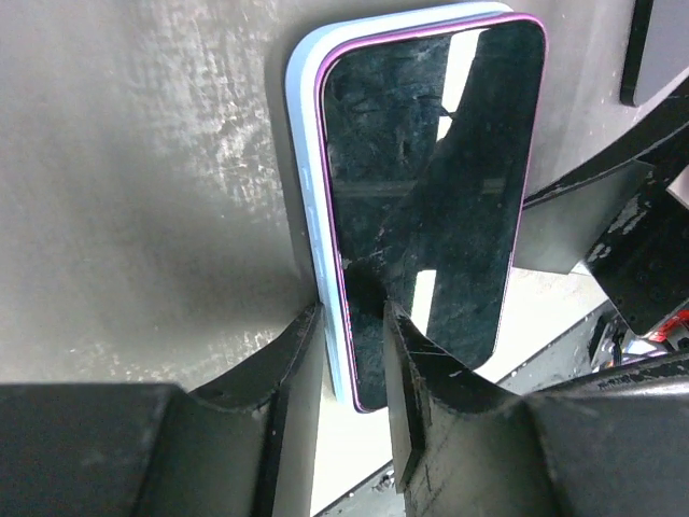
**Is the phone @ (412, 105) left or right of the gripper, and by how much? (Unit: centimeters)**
Right 1.6 centimeters.

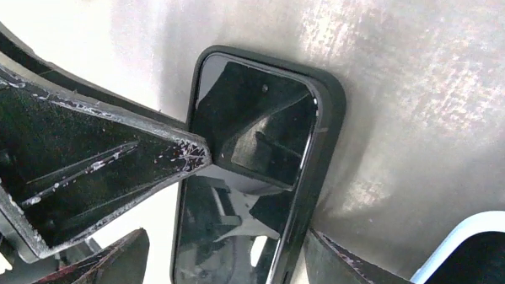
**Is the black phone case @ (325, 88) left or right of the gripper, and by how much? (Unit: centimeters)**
Right 3.6 centimeters.

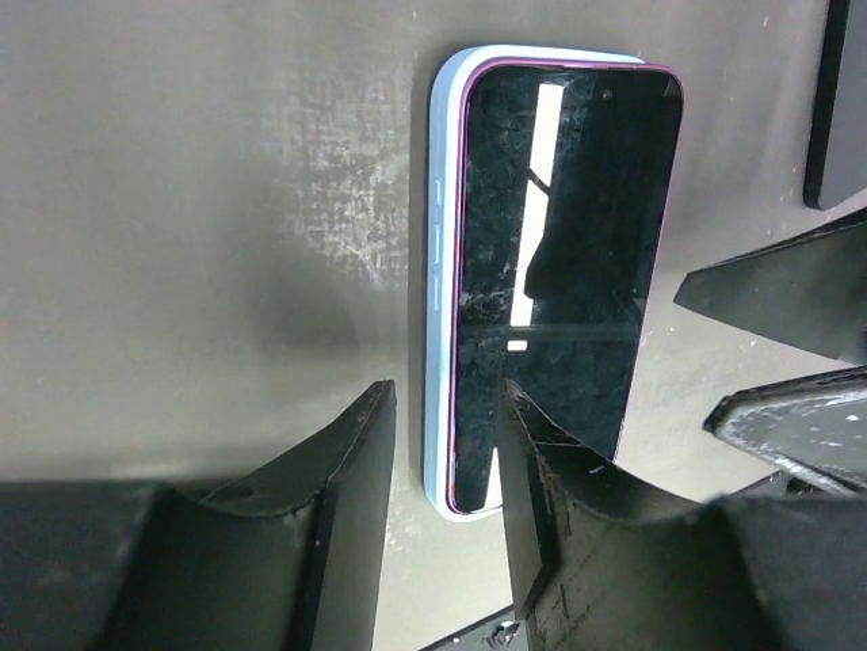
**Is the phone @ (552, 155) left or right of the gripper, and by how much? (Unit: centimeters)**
Right 2.9 centimeters.

